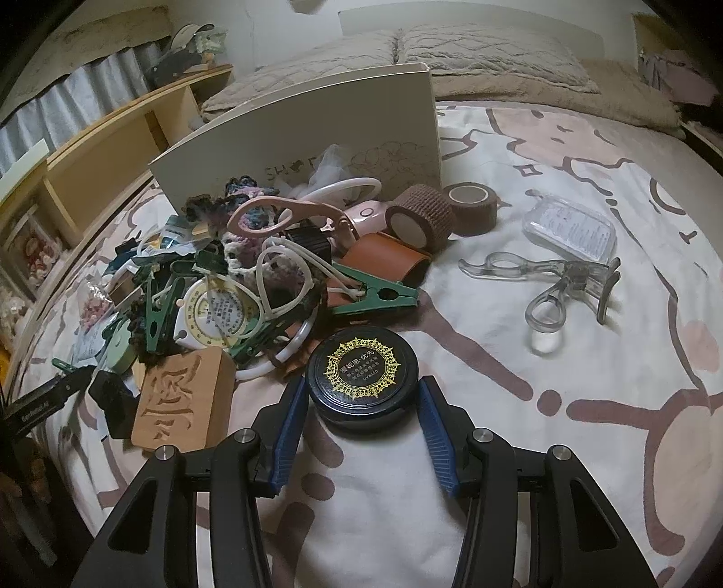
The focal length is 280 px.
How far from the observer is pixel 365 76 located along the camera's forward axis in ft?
1.033

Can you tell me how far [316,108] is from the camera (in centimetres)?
16.6

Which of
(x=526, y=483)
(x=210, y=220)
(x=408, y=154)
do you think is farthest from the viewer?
(x=408, y=154)

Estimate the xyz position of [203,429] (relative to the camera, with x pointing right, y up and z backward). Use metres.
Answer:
(-0.075, -0.055, -0.107)

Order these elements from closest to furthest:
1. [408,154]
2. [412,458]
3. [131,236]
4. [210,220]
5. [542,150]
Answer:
[412,458] → [210,220] → [408,154] → [542,150] → [131,236]

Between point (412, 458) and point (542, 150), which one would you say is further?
point (542, 150)

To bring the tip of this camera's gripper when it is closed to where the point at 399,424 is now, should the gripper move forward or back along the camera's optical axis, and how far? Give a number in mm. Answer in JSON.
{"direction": "back", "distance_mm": 19}

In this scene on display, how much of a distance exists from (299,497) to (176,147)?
30.2 cm

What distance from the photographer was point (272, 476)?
6.3cm

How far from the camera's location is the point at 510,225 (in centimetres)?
17.7

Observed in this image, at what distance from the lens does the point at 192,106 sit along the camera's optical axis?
72.4cm

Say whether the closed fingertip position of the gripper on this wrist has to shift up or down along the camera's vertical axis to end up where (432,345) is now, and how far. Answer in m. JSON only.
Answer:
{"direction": "up", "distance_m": 0.020}

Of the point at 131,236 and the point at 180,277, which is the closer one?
the point at 180,277

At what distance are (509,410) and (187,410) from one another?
6.08 inches

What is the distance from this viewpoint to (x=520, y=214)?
0.184m

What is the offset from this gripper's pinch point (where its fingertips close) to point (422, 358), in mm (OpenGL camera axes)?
(27, 14, -1)

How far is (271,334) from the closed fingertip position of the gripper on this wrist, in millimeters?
58

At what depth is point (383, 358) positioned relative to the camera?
114 millimetres

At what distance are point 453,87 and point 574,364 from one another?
81.9cm

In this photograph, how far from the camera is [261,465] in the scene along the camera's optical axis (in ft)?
0.218

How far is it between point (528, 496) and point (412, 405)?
0.211ft

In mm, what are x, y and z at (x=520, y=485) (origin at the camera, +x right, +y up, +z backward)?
(46, -51, -60)

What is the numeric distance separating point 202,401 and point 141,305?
0.290 ft

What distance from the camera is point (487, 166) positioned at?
246mm

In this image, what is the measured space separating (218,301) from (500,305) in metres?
0.161

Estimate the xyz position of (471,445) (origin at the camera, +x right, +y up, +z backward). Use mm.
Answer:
(31, -39, -70)

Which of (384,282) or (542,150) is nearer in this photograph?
(384,282)
